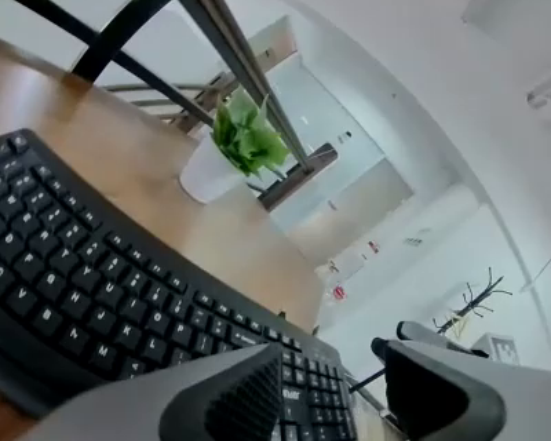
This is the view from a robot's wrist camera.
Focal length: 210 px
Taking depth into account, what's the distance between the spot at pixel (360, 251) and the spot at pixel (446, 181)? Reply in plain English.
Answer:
The vector from the spot at pixel (360, 251) to the spot at pixel (446, 181) has a length of 186 centimeters.
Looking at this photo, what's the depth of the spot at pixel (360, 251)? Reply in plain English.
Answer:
The camera is separated from the spot at pixel (360, 251) by 276 centimeters.
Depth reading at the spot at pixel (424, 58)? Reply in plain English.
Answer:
From the lens, the spot at pixel (424, 58) is about 142 centimeters away.
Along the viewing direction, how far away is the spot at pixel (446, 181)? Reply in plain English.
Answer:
The spot at pixel (446, 181) lies at roughly 255 centimeters from the camera.
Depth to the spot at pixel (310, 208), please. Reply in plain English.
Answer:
The depth of the spot at pixel (310, 208) is 355 centimeters.
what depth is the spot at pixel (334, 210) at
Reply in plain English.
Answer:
In camera coordinates, the spot at pixel (334, 210) has a depth of 345 centimeters.
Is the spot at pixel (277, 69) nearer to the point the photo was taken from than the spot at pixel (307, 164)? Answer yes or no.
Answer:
No.
